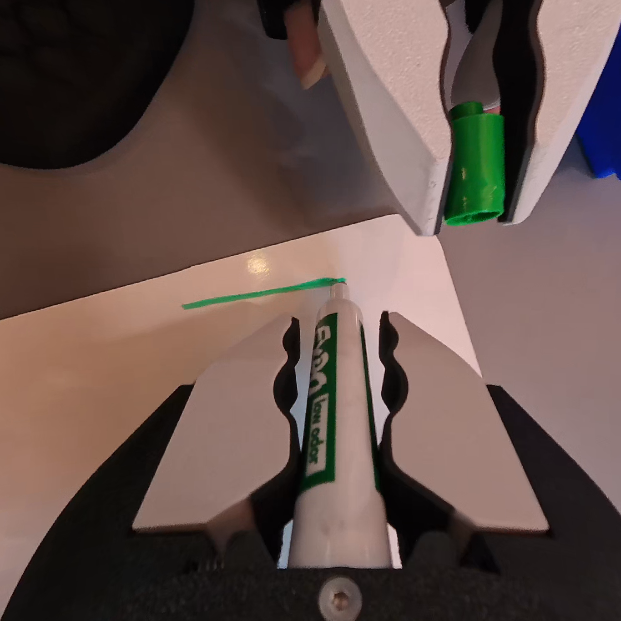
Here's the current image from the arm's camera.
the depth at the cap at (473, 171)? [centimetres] 9.1 cm
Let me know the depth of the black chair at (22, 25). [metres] 0.151 m
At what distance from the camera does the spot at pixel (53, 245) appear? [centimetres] 15.8 cm
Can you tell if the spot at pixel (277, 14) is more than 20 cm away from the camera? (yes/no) no
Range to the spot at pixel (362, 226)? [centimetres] 16.7 cm
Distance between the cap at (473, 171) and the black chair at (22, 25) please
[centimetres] 16.7 cm
